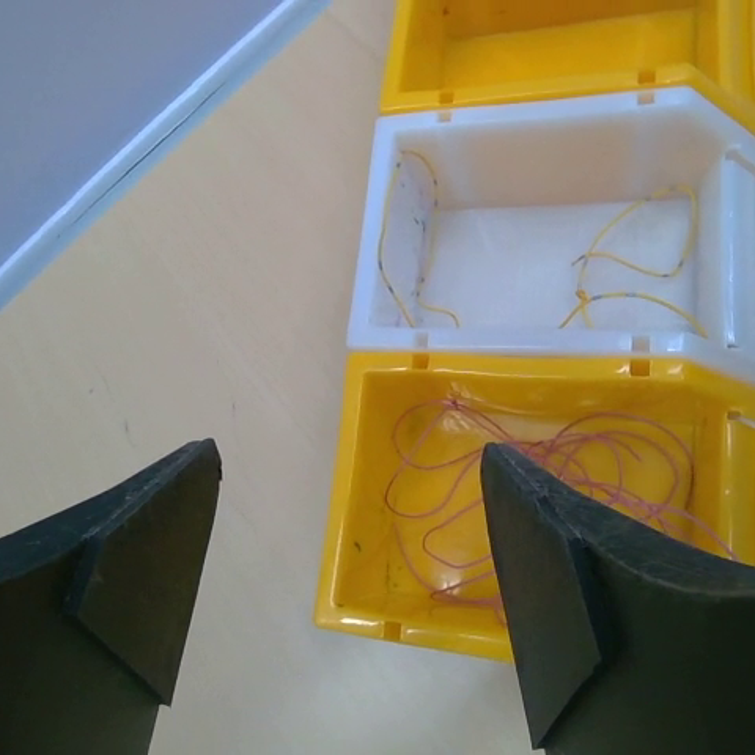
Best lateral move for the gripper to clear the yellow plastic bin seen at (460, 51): left.
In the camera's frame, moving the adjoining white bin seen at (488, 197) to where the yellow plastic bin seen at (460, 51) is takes 0.9 cm to the left, 10.6 cm up and 4.3 cm forward.
